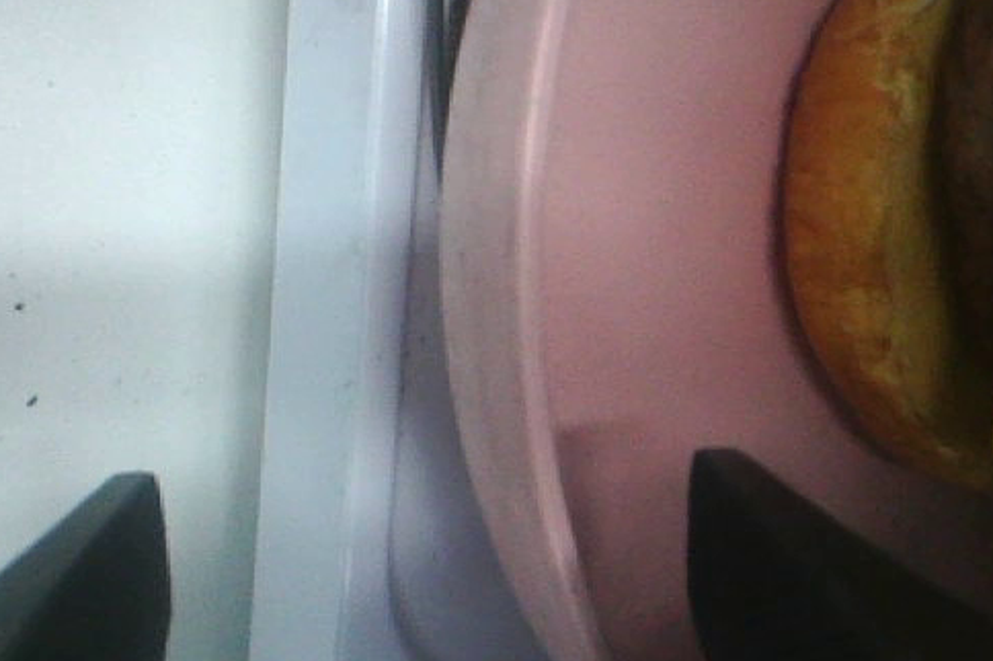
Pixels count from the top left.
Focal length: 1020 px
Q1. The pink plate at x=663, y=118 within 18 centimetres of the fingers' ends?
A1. Yes.

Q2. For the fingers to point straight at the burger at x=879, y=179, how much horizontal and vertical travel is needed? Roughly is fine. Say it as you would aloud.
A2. Right by seven centimetres, up by three centimetres.

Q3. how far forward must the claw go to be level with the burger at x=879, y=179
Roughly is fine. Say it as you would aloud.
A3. Six centimetres.

